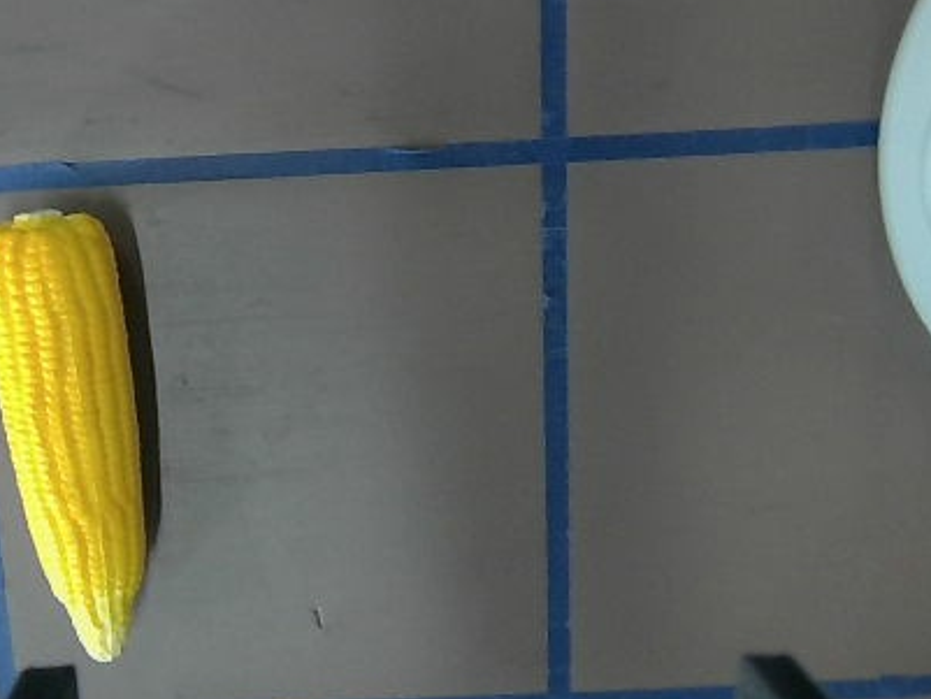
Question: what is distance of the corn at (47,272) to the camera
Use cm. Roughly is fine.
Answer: That's 39 cm.

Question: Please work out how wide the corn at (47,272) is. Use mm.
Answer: 48 mm or so.

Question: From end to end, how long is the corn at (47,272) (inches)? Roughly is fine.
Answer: Around 7 in long.

